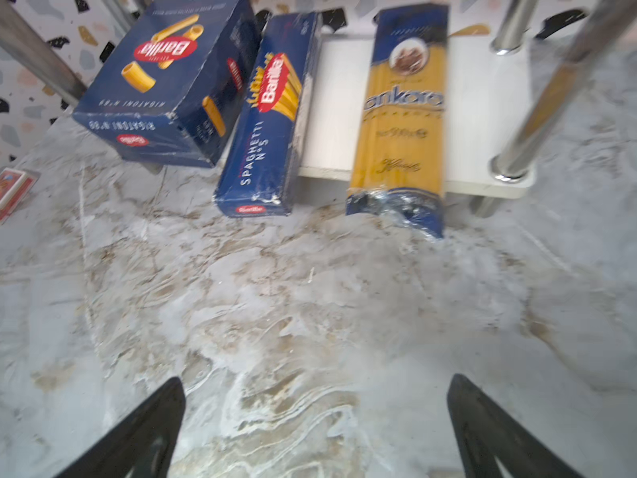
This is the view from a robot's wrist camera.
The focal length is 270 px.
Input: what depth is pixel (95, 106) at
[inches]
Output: 10.9 in
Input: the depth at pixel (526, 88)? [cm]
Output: 27.1 cm
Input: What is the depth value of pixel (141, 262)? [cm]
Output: 34.8 cm
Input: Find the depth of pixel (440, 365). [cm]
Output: 24.2 cm
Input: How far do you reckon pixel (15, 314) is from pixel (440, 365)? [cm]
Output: 52.3 cm
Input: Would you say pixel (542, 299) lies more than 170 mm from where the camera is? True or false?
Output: true
